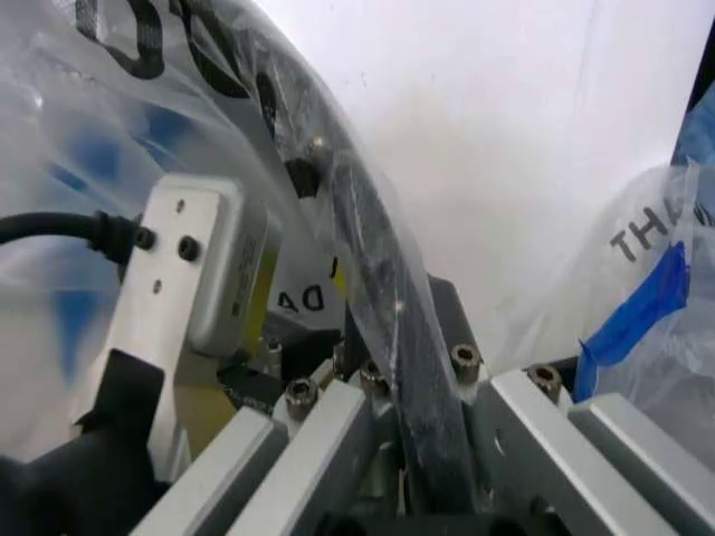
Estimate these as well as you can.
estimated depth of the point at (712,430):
0.34 m
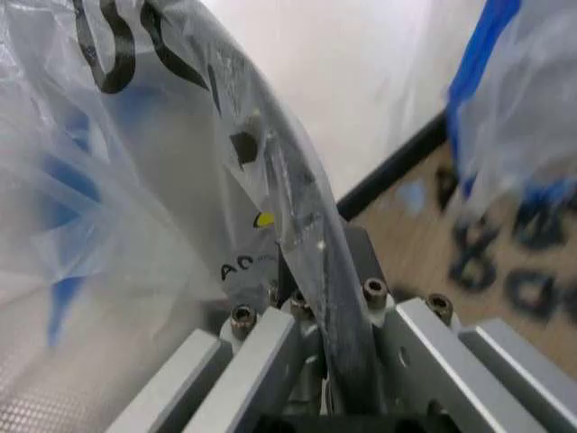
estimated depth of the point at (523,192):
0.42 m
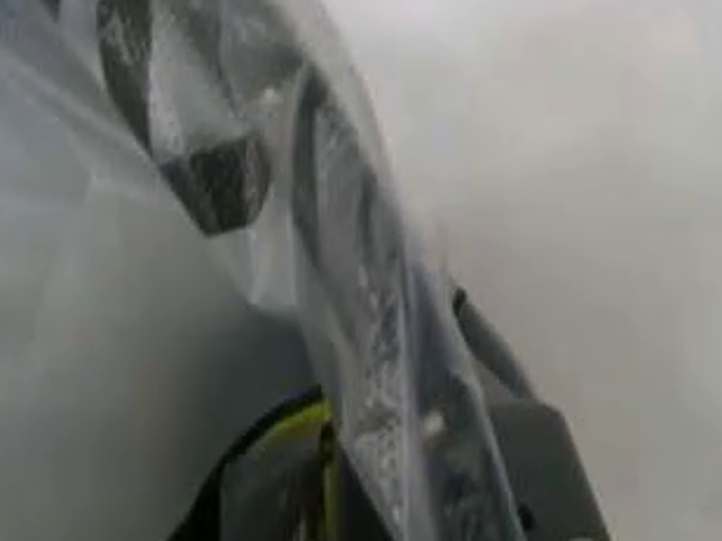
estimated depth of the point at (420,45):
0.34 m
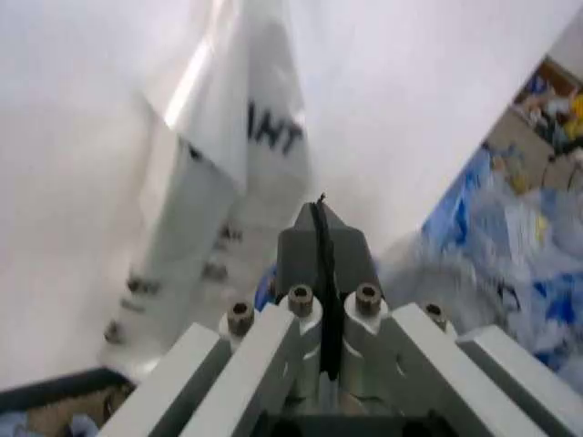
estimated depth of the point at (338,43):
0.32 m
